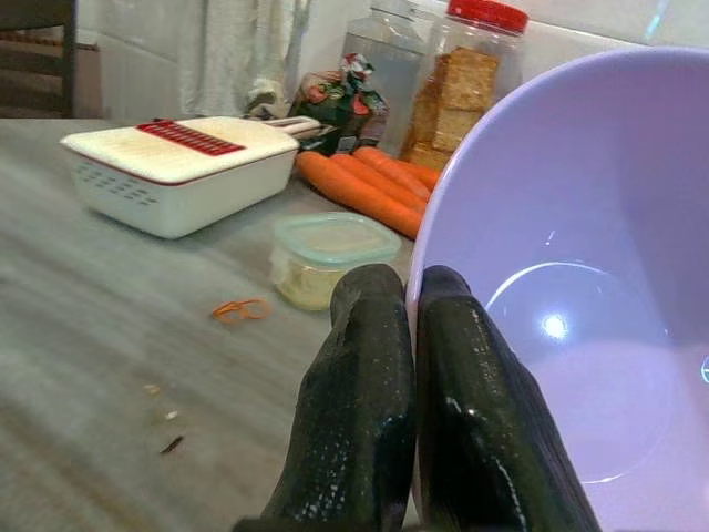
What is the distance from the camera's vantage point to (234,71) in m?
0.841

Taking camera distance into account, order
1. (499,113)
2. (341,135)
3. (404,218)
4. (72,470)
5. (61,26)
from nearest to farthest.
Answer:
(499,113) < (72,470) < (404,218) < (341,135) < (61,26)

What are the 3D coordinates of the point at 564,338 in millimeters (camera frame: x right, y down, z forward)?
(61, 22, 132)

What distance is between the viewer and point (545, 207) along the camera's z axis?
0.125m

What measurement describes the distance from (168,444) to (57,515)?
0.045 metres

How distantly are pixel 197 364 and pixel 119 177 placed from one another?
16.3 centimetres

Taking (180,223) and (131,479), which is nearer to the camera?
(131,479)

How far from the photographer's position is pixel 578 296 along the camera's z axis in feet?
0.441

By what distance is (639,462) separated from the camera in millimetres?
127

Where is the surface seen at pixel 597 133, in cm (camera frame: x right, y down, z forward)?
(6.2, -3.3, 11.5)

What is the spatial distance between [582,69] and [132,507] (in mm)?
204

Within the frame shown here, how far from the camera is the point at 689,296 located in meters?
0.134

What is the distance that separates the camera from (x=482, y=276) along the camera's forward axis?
0.122m

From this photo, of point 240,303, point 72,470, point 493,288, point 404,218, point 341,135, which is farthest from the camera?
point 341,135

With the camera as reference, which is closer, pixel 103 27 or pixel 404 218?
pixel 404 218

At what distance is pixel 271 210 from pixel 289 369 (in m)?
0.227

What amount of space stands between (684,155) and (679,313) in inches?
1.87

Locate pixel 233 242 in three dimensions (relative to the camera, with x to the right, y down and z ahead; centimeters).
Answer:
(-10.2, -1.7, 37.4)

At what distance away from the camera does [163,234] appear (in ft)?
1.113

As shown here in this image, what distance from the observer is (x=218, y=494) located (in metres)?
0.183

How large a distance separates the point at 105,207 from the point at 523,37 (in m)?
0.596

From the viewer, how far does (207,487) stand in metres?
0.185

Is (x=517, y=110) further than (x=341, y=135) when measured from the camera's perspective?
No
